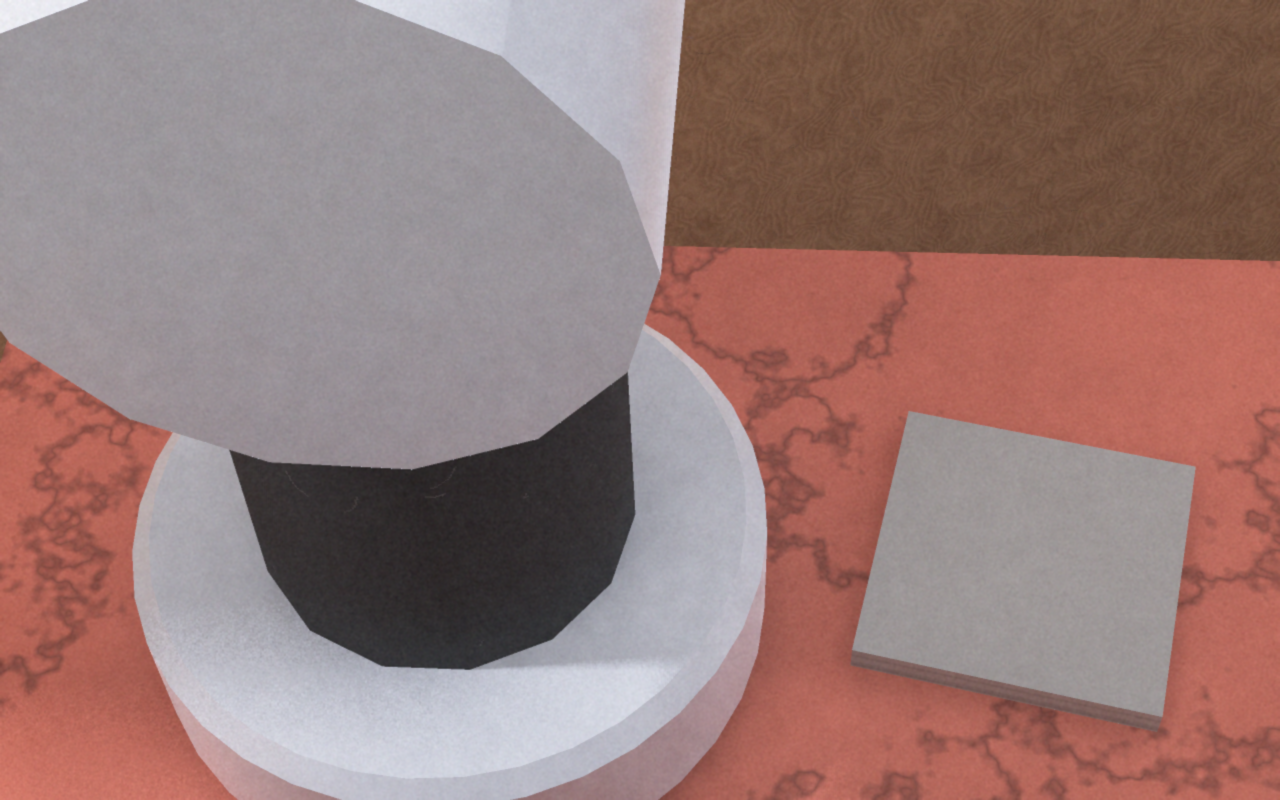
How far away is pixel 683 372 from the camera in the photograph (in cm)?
42.0

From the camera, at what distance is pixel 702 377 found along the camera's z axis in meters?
0.42

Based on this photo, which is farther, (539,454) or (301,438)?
(539,454)

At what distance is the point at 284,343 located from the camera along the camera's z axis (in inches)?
11.05

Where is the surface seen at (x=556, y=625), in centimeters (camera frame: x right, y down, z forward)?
(-1.5, 4.1, 38.1)

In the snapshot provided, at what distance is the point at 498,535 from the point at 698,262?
149mm

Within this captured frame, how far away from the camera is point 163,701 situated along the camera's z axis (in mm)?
417

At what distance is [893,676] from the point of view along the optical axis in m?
0.42

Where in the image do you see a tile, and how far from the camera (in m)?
(1028, 570), 0.423 m

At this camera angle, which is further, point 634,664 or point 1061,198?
point 1061,198

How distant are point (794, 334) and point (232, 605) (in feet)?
0.48

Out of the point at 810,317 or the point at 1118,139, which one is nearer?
the point at 810,317

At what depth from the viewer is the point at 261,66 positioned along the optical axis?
239 mm

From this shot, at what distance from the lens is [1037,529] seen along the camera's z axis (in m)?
0.43

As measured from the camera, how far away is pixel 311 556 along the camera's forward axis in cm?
36.0

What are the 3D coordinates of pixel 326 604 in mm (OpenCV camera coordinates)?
(-56, 37, 373)

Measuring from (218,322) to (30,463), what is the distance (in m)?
0.19

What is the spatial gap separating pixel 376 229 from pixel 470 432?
0.142 ft
